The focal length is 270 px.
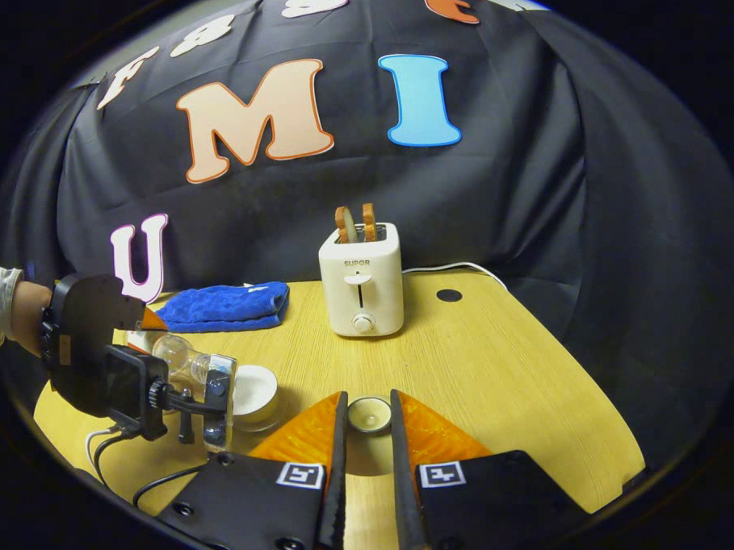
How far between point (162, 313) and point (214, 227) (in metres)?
0.30

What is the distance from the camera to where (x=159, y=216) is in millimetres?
575

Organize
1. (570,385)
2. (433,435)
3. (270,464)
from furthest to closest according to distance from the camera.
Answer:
(570,385), (433,435), (270,464)

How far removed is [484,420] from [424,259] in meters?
0.46

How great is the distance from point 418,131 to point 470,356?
20.83 inches

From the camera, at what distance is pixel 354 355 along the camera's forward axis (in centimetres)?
38.5

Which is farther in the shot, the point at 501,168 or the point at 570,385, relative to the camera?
the point at 501,168

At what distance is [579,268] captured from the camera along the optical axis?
534 mm

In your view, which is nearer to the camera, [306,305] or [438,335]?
[438,335]

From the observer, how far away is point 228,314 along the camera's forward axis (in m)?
0.48

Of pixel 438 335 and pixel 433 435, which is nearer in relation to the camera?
pixel 433 435

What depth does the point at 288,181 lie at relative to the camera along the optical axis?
0.57 metres

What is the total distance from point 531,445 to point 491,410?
76mm

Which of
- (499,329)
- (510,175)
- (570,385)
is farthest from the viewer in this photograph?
(510,175)

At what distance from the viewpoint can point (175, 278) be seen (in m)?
0.68

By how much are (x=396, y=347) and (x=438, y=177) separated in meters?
0.42

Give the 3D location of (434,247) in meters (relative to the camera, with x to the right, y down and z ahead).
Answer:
(0.165, -0.076, 0.612)

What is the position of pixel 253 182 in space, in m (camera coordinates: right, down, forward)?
(-0.282, -0.264, 0.566)

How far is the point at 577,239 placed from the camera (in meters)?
0.52

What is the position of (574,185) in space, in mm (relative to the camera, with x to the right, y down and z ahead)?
(540, -277, 476)

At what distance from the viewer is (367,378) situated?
330 mm

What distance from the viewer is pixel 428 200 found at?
564 millimetres

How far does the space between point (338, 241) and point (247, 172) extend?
0.34 meters
